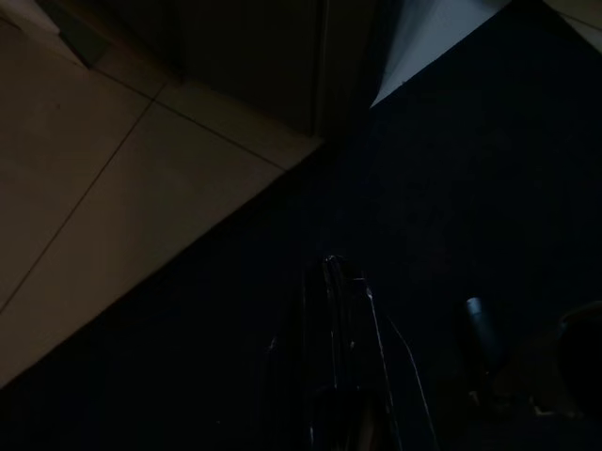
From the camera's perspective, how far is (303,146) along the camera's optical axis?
79.7 centimetres

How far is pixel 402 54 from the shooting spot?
82.8 cm

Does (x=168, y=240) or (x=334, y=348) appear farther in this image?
(x=168, y=240)

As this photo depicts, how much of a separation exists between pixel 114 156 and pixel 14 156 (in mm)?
209

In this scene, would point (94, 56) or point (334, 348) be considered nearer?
point (334, 348)

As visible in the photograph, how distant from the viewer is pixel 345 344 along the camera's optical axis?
72 millimetres

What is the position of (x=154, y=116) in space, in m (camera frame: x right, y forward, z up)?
(-0.321, 0.817, 0.232)

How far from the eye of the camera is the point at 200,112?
0.818 metres

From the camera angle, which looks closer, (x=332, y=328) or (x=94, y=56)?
(x=332, y=328)

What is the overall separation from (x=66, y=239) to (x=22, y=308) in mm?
146

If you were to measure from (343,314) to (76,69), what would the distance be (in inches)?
38.41

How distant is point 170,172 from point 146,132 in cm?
10.7

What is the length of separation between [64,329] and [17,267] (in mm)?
160

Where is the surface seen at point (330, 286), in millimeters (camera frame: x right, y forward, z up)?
(5, 85, -13)

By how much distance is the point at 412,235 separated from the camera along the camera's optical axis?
736 millimetres

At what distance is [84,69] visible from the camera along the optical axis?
830 millimetres

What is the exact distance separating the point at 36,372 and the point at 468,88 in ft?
3.282

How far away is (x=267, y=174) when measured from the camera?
0.786 m

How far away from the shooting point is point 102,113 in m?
0.817

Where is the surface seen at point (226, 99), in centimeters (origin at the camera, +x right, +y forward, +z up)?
(-17.0, 82.3, 27.0)

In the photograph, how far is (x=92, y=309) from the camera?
2.341 feet
